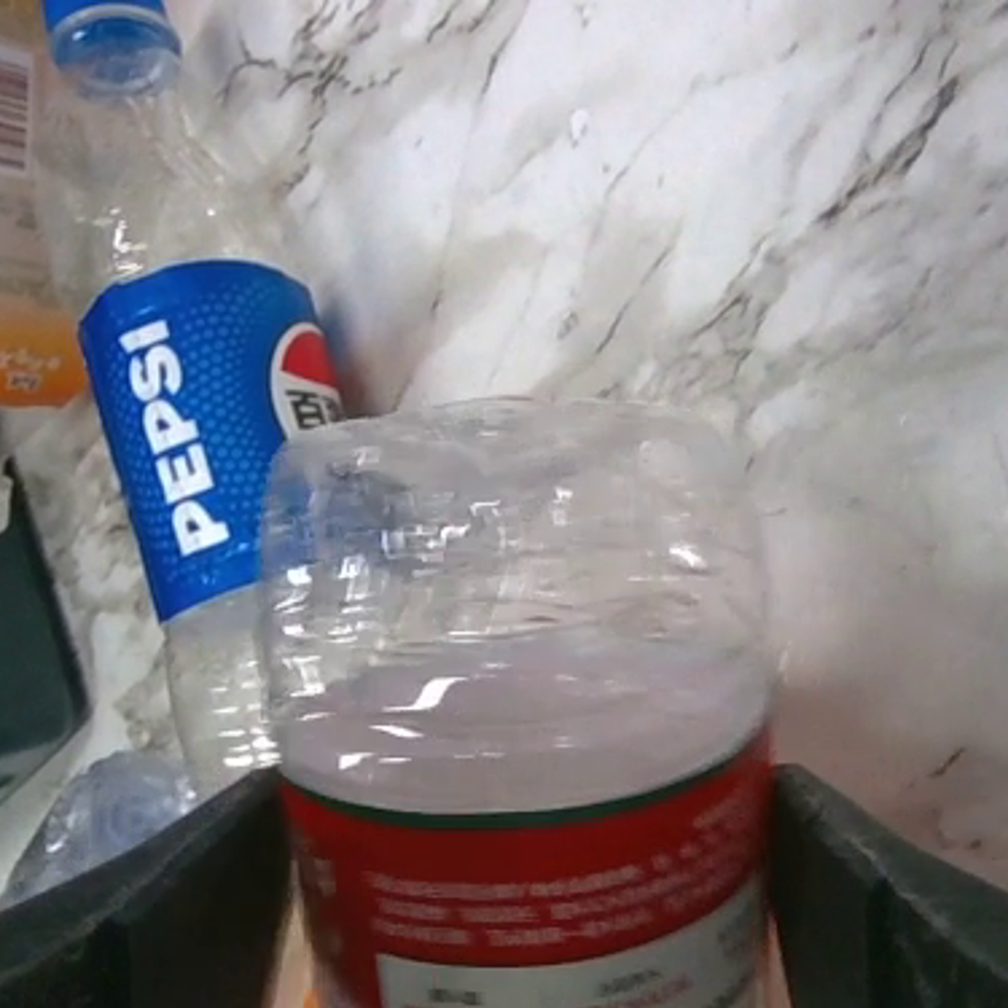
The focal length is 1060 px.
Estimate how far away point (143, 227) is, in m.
0.255
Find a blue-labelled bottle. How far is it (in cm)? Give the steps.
Position in the image: (205, 356)
Opposite edges: (98, 404), (324, 343)
Size in pixels = √((324 − 98)² + (404 − 343)²) = 234 px
Actual size ≈ 5.5 cm
Distance = focal length × actual size / size in pixels = 1060 × 5.5 / 234 = 24.9 cm
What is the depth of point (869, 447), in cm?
19.1
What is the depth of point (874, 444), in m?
0.190
